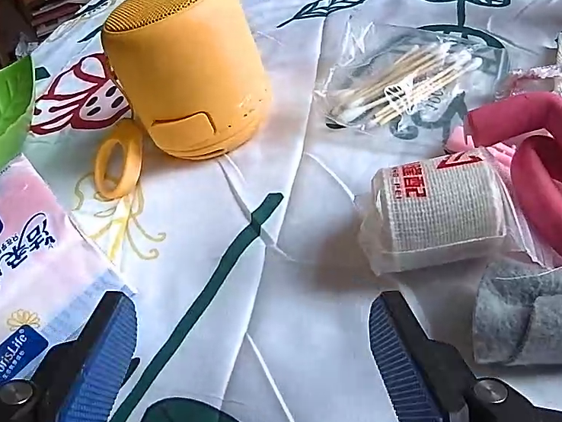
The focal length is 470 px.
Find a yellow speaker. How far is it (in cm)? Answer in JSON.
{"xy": [178, 43], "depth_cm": 19.6}
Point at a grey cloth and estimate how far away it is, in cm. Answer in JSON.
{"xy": [534, 314], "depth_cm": 11.2}
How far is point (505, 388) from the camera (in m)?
0.072
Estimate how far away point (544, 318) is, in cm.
11.0
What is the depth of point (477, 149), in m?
0.148
